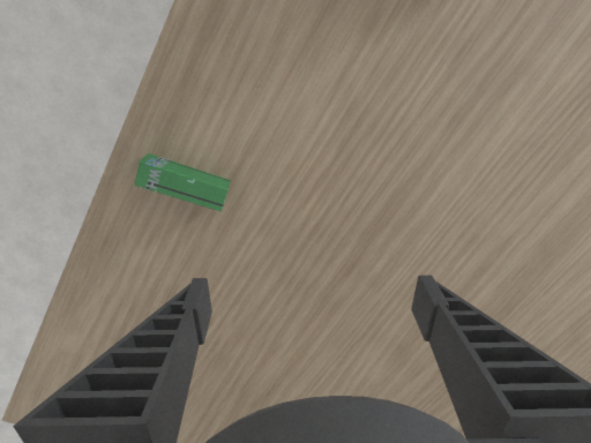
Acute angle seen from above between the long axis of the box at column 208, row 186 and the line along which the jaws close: 21 degrees
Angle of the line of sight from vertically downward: 25 degrees
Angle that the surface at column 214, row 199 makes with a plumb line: 90 degrees
